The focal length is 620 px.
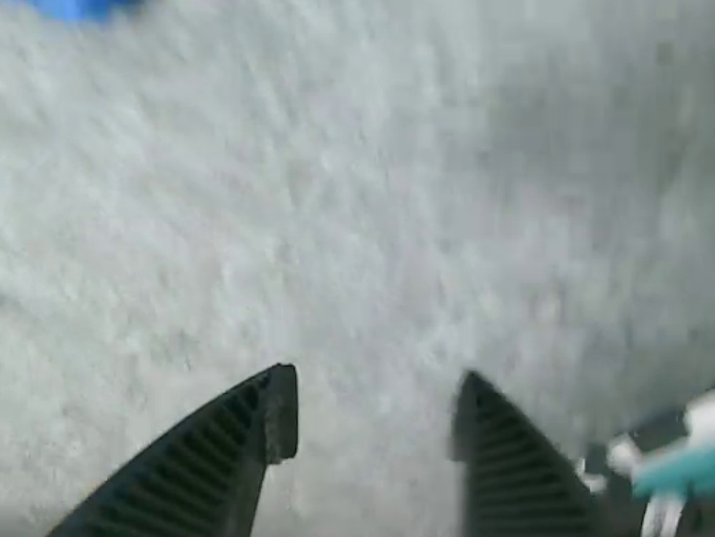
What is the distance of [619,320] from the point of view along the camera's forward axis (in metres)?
0.210

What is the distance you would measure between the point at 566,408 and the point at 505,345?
0.037 m

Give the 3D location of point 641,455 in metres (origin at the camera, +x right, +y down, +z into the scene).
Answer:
(0.102, 0.067, 0.224)

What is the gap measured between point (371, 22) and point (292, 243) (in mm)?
70

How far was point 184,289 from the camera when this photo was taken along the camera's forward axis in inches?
8.10

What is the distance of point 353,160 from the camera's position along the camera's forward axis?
18.6 centimetres

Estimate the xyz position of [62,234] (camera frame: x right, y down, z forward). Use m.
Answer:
(-0.095, -0.011, 0.197)

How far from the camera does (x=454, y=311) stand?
0.209 meters

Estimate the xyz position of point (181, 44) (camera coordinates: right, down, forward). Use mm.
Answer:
(-48, -62, 171)

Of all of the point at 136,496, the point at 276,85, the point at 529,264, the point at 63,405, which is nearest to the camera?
the point at 136,496

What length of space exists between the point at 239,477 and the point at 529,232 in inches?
5.06

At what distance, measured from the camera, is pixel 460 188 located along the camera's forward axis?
0.190 metres

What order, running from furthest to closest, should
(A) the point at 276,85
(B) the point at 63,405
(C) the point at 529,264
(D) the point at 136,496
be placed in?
(B) the point at 63,405
(C) the point at 529,264
(A) the point at 276,85
(D) the point at 136,496

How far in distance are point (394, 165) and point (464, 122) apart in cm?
2.3

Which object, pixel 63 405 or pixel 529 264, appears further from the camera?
pixel 63 405

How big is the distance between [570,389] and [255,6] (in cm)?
16.3

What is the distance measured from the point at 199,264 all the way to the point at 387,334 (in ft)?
0.222

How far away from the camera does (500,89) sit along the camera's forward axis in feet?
0.579

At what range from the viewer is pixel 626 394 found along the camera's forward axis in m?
0.224

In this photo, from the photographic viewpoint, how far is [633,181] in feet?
0.618

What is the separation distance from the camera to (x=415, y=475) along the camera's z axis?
9.54 inches

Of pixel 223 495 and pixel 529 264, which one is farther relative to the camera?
pixel 529 264
